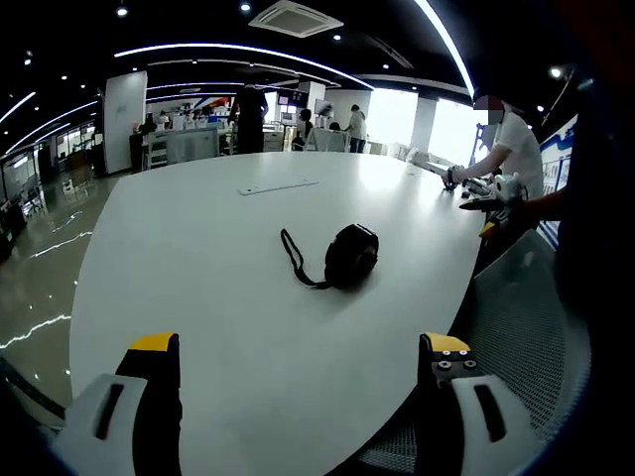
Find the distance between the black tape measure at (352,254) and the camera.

278mm

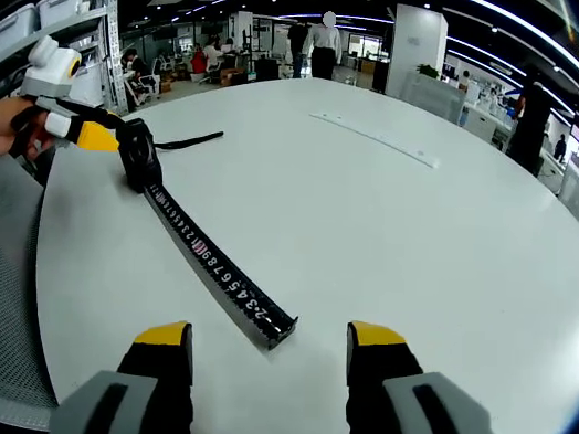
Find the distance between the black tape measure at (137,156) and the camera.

226mm

